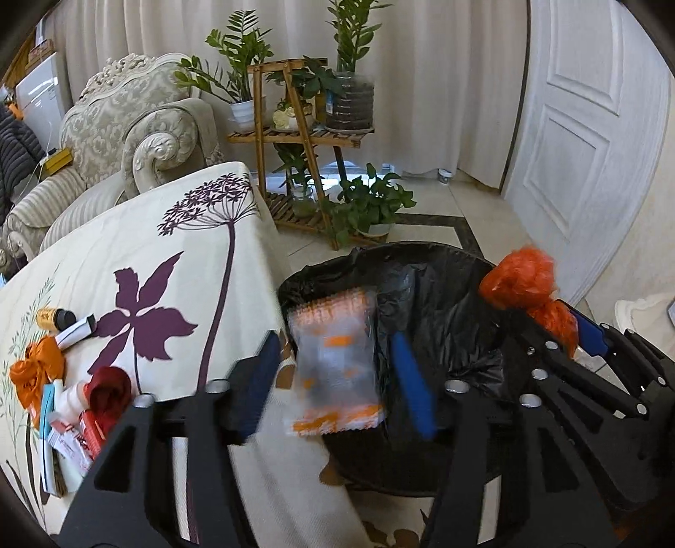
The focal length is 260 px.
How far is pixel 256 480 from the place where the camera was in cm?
8.7

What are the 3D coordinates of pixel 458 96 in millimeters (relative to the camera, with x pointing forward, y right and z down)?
(1093, 671, -979)

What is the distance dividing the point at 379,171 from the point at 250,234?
1.46 meters

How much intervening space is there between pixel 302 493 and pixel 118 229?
13.74 inches

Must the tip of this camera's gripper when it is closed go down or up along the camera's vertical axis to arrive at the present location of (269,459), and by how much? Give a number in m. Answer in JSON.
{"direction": "down", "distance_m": 0.053}

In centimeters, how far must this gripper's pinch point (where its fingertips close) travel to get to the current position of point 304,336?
2.2

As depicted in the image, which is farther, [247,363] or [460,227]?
[460,227]

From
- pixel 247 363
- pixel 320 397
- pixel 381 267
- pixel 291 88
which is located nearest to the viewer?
pixel 247 363

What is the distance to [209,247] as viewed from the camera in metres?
0.20

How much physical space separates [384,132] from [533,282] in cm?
146.7

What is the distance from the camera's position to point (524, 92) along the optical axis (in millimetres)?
912

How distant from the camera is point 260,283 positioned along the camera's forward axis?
0.17m

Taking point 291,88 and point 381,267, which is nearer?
point 381,267

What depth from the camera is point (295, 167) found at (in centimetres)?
94.0

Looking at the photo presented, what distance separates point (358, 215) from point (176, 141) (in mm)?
684

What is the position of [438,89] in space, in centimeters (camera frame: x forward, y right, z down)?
(108.7, 54.4, -99.8)

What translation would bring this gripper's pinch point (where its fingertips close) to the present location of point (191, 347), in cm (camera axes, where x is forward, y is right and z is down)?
(0.4, -8.9, 1.1)

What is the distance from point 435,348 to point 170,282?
0.28 metres

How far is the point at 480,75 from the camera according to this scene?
0.96 metres

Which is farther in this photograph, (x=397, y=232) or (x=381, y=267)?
(x=397, y=232)

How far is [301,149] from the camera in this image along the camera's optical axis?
0.88 m

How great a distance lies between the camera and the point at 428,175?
1.52 metres

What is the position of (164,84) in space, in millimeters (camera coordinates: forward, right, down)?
(900, -957, -1031)

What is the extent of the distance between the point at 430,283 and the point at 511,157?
1.51 metres

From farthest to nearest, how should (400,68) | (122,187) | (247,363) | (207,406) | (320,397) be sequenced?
(400,68), (122,187), (320,397), (247,363), (207,406)

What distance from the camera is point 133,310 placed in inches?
6.20

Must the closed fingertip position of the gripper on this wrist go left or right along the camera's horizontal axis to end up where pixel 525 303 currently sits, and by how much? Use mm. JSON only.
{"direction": "right", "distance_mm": 108}
